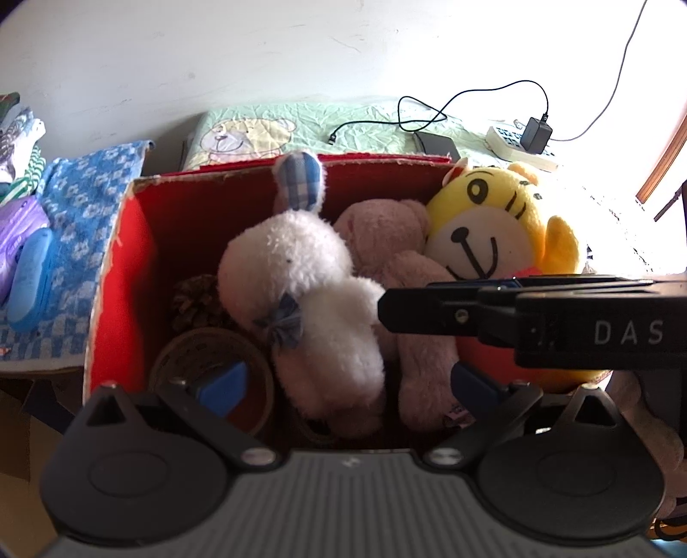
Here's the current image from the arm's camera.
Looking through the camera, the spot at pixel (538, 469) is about 4.7 cm away.
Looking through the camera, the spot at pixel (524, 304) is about 6.7 cm away.
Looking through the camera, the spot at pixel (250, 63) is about 44.6 cm away.
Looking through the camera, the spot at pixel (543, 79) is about 55.9 cm away.
